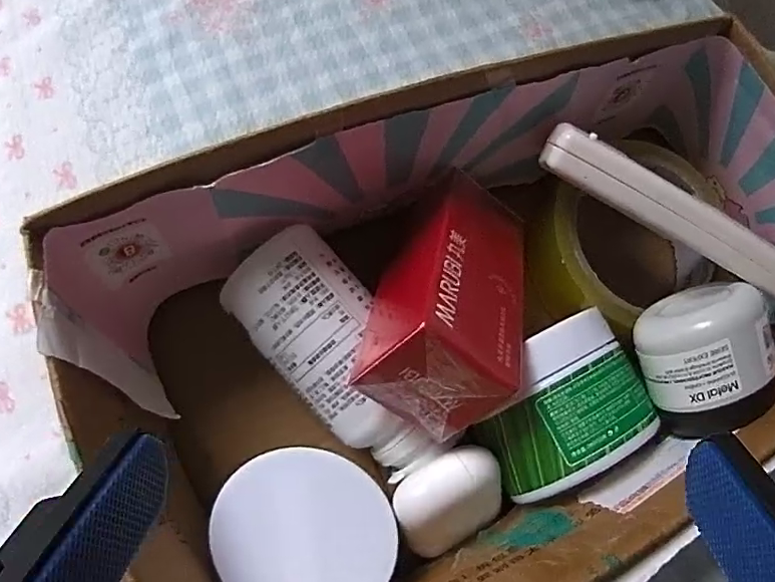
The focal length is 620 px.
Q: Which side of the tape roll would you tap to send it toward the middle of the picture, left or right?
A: Right
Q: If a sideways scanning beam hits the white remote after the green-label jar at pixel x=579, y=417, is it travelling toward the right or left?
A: Right
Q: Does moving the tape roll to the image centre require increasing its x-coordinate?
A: No
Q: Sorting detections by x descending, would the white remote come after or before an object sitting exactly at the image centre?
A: Before
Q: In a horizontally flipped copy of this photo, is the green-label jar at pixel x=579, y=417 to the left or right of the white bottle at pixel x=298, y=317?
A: Left
